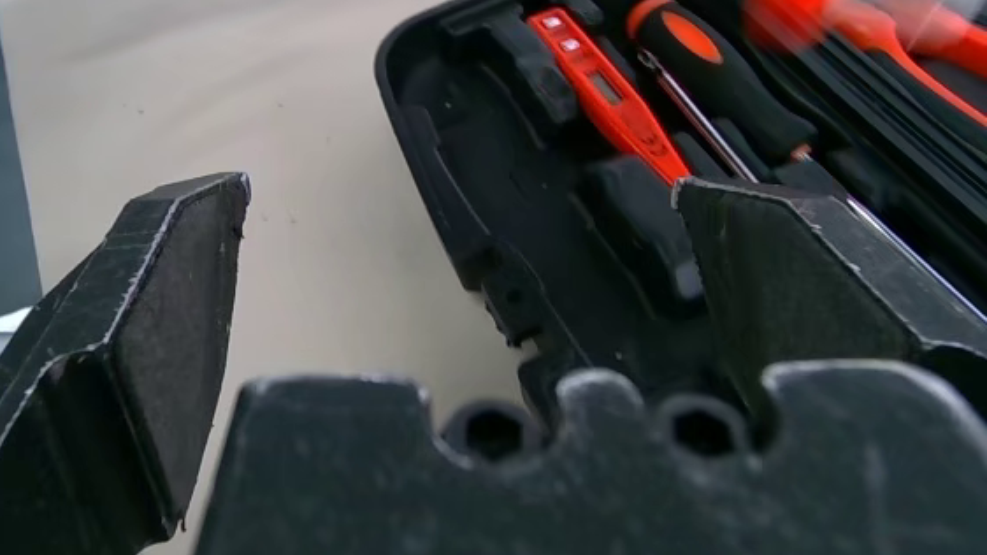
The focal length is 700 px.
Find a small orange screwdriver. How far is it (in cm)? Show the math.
Position in the image: (592, 81)
Endpoints: (585, 113), (627, 82)
Span in pixels = √((627 − 585)² + (113 − 82)²) = 52 px
Actual span ≈ 1.9 cm
Depth = focal length × actual span / span in pixels = 700 × 1.9 / 52 = 25.6 cm
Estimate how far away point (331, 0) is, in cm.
32.2
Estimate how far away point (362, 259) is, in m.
0.237
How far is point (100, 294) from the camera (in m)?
0.062
